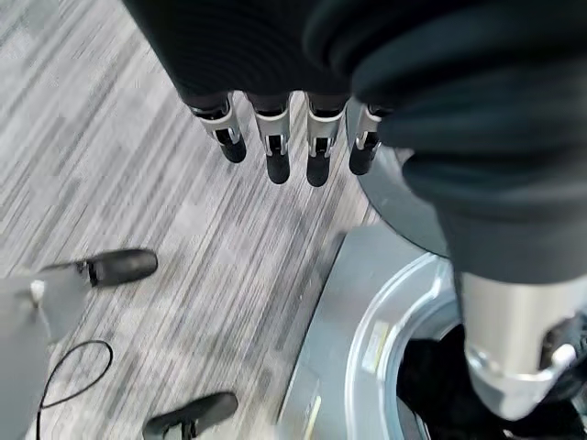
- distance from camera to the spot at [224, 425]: 23 inches
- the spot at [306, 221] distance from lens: 27 inches
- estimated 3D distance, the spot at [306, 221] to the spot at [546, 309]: 25 inches
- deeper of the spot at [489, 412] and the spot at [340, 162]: The spot at [340, 162]
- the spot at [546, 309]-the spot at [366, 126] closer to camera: The spot at [546, 309]
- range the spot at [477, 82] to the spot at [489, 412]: 19 inches
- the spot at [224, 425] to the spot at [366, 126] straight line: 26 inches
